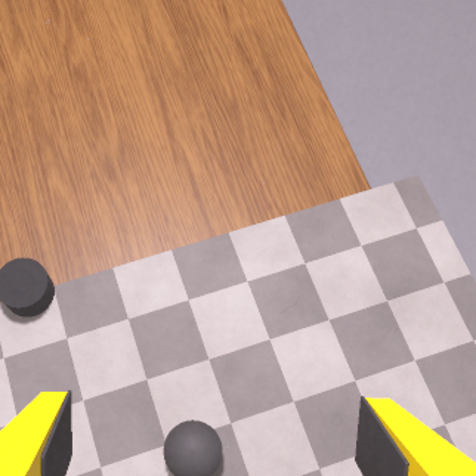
The lateral correction needed for the cylinder at pixel column 24, row 287 is to the left.
Seen from the wrist camera, point column 124, row 367 is offset from the fingertips by 1.9 inches to the left.
Horizontally, point column 104, row 189 is offset from the gripper to the left.
Only counting the approach direction, the ball at pixel column 192, row 451 is forward of the fingertip plane by 8.6 inches.
Looking down the gripper's axis, the fingertips are behind the cylinder at pixel column 24, row 287 by 11.6 inches.
